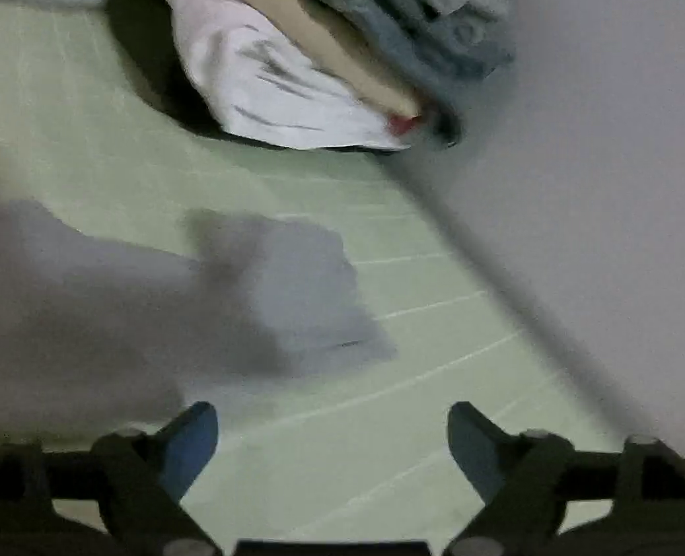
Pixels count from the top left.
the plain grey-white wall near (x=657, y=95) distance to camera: 32.9 cm
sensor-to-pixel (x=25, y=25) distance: 32.3 cm
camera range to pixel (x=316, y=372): 25.0 cm
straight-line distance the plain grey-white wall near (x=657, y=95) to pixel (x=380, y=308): 29.6 cm
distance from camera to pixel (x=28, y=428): 14.7 cm
